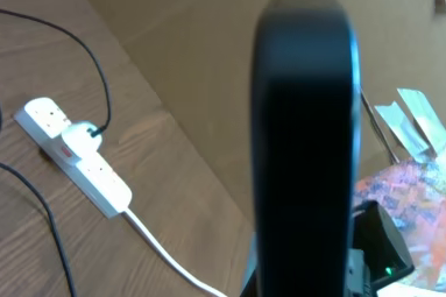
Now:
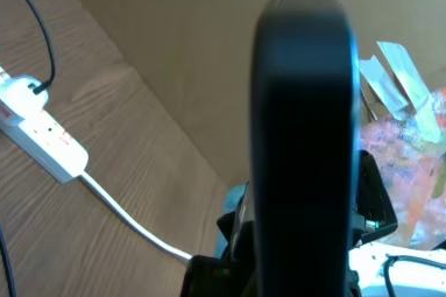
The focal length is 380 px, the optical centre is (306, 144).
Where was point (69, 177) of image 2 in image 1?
[114, 213]
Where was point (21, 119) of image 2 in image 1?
[79, 159]
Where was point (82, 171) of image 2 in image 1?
[126, 208]
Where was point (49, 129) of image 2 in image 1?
[100, 169]
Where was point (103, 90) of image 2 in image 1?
[144, 134]
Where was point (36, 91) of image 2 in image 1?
[93, 134]
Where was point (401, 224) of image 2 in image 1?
[425, 267]
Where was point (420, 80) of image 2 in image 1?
[440, 124]
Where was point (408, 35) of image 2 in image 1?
[426, 82]
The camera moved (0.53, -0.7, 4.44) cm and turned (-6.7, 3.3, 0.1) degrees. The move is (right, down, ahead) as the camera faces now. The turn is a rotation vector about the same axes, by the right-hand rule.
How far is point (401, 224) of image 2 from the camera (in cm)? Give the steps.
Same point in image 1: (425, 267)
Lens distortion: small
Corrected for the turn = (425, 267) rotated by (6.7, -3.3, -0.1) degrees = (398, 218)
Parallax in y = 218 - 224 = -6 px, too small to triangulate
Depth ≈ 119.5 cm
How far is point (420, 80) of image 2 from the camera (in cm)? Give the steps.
Same point in image 1: (440, 124)
Lens distortion: small
Corrected for the turn = (440, 124) rotated by (6.7, -3.3, -0.1) degrees = (417, 80)
Parallax in x = 417 - 420 = -3 px, too small to triangulate
Depth ≈ 95.2 cm
